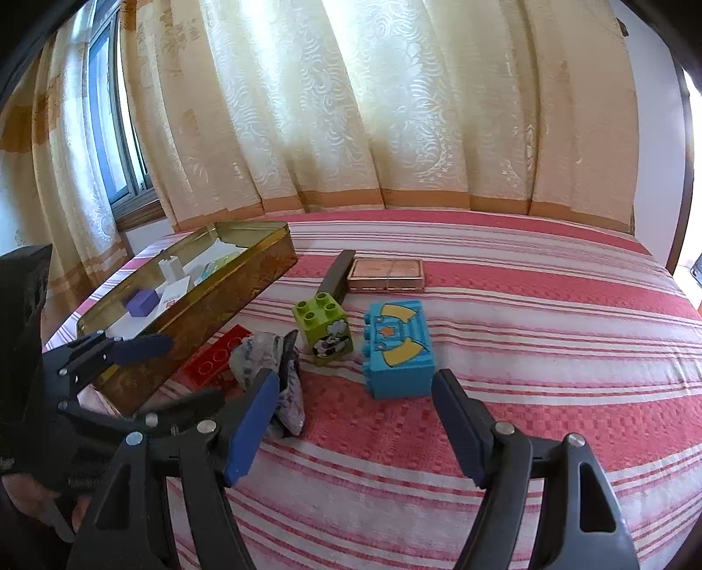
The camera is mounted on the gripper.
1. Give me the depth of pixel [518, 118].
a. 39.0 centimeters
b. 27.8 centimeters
b
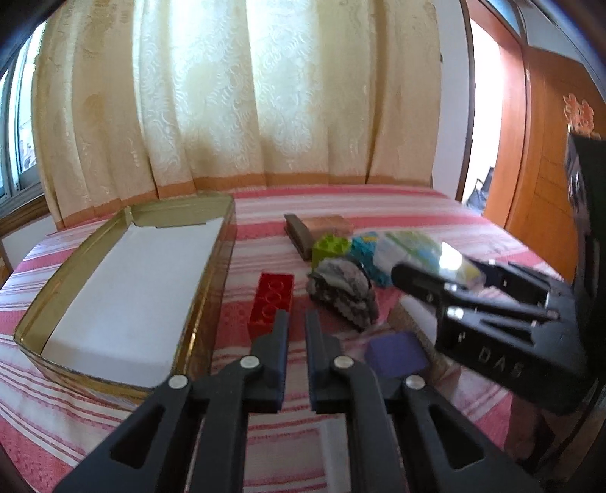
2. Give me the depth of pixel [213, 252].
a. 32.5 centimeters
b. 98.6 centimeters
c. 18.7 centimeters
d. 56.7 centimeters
c
